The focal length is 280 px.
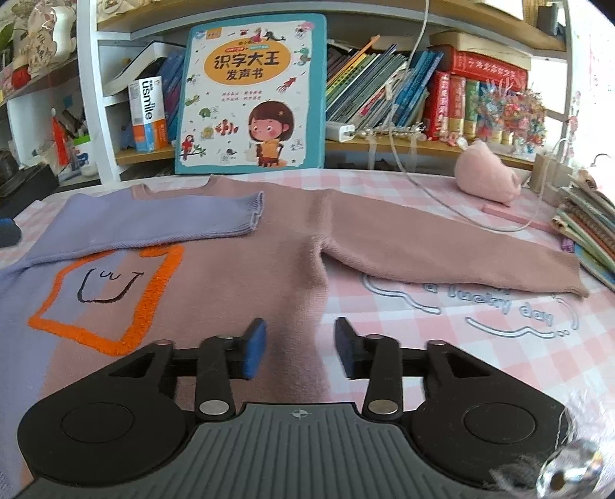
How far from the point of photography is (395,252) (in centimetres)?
24.0

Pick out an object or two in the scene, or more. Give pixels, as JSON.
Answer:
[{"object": "checked counter", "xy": [461, 346]}]

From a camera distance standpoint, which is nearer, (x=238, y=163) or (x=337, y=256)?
(x=337, y=256)

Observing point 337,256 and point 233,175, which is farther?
point 233,175

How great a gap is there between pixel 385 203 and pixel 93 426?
0.316 metres

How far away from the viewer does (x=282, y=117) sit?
15.96 inches

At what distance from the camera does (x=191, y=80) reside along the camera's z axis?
40.2 centimetres

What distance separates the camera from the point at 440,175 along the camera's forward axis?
467 millimetres

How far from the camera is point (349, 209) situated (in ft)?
0.978

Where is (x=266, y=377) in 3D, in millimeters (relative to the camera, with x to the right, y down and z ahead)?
(-16, 61, 134)

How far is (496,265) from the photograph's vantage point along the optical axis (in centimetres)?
22.0

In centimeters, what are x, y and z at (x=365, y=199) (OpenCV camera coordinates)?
(7.7, -6.4, 31.5)

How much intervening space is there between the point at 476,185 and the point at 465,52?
31.5 cm

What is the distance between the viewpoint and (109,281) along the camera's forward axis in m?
0.215

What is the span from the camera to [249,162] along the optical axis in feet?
1.404

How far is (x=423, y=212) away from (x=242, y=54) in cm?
37.6

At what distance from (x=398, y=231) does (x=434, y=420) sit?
0.770 ft

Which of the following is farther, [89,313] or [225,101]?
[225,101]
